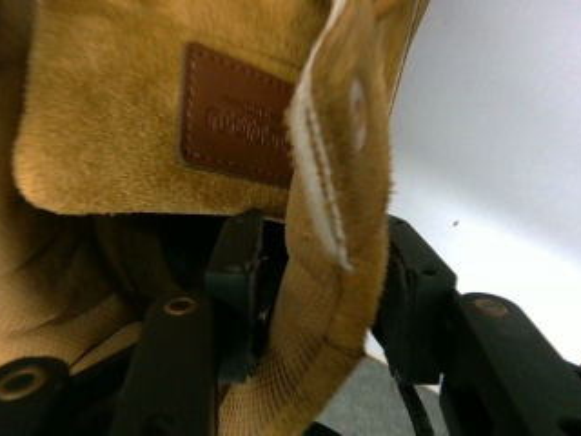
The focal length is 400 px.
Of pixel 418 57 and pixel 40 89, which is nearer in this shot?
pixel 40 89

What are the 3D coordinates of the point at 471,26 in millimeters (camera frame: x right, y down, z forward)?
(80, -85, 176)

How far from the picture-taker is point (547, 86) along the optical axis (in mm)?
181

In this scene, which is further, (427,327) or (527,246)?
(527,246)

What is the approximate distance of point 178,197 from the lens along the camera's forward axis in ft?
0.36

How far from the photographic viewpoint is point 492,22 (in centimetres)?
17.5

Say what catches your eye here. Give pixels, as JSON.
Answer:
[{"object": "boot", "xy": [113, 118]}]

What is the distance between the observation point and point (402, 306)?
78 mm

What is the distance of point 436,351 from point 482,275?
153 millimetres

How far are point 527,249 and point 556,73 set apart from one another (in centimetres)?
8.5

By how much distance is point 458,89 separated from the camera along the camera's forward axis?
186 mm

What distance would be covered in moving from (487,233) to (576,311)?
66 mm

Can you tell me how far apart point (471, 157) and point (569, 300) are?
0.10m

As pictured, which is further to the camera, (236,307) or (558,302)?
(558,302)

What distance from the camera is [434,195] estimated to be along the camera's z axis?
20.2cm

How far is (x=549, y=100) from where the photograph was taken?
183 mm

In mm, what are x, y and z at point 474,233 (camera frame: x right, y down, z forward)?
(95, 8, 206)

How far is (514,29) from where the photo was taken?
0.17 m
